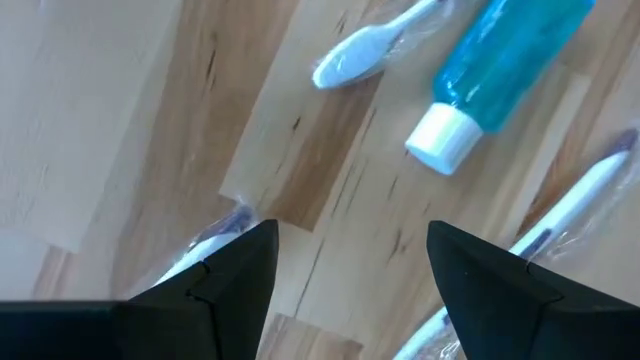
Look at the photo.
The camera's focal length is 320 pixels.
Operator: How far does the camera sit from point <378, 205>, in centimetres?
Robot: I'd say 13.8 cm.
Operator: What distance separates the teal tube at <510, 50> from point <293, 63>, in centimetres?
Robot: Roughly 8.4 cm.
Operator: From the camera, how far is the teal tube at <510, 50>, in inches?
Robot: Depth: 4.8 in.
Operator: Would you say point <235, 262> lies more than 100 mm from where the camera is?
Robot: nope
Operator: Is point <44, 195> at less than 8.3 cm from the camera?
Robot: nope
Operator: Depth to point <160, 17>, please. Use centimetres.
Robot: It's roughly 12.5 cm from the lens.
